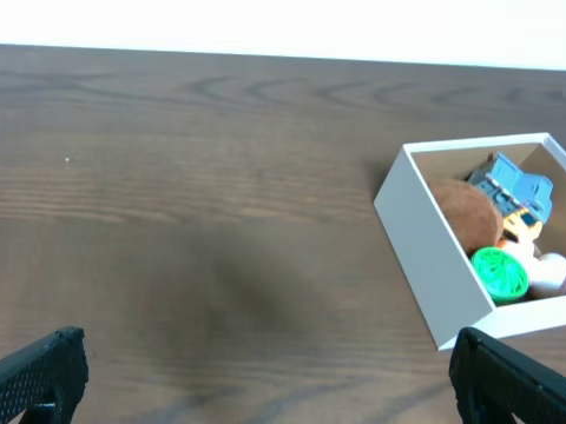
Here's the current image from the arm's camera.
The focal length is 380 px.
Which way should the end effector shift to line up with the green round toy, left or right?

right

Along the gripper's pointing direction, how far is the fingertip plane from the green round toy? In centimeters, please. Number only.

21.6

